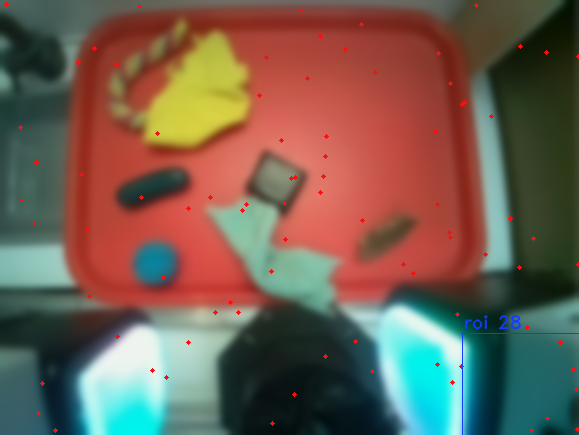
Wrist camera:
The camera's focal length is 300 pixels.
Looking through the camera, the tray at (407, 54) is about 30.8 centimeters away.
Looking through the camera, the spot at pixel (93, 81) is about 29.2 centimeters away.
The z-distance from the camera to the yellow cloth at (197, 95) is 27.5 centimeters.
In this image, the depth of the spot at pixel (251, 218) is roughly 27.2 centimeters.
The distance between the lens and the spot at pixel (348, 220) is 29.1 centimeters.
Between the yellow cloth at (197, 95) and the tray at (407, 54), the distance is 22.6 centimeters.
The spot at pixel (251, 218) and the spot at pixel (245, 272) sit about 5.2 centimeters from each other.
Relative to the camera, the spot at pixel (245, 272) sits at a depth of 28.4 centimeters.
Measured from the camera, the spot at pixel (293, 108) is 29.9 centimeters away.
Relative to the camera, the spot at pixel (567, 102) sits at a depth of 22.6 centimeters.
